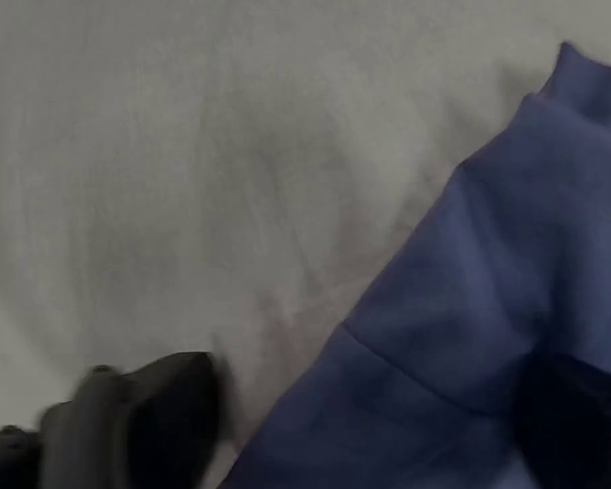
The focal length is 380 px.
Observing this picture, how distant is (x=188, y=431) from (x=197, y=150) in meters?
0.10

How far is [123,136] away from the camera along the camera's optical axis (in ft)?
0.48

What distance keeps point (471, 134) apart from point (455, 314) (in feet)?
0.23

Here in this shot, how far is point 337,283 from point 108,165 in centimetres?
10.4

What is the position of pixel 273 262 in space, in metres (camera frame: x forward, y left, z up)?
(0.120, 0.010, -0.006)

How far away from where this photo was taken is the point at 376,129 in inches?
5.10

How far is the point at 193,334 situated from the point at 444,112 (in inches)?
4.56

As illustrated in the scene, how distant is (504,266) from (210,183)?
0.10 metres

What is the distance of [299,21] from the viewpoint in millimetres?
154

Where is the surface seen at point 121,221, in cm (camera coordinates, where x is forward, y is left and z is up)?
(13.3, 6.9, 0.7)

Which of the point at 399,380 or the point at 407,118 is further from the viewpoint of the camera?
the point at 407,118

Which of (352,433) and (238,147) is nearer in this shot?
(352,433)

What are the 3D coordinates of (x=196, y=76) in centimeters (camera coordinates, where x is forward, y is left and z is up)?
(15.1, 4.9, 7.1)

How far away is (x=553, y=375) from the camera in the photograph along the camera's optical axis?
79 millimetres

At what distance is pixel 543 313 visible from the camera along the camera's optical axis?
0.296ft

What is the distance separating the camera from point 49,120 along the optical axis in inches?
6.27

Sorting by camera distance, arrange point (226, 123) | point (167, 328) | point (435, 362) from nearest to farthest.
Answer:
point (435, 362) < point (167, 328) < point (226, 123)

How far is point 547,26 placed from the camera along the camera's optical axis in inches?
5.33

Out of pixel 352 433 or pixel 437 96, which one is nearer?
pixel 352 433

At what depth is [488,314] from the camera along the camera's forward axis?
3.60 inches

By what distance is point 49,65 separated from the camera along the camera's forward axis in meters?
0.18

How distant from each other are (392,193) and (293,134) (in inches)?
1.66

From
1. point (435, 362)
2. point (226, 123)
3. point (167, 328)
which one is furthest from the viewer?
point (226, 123)
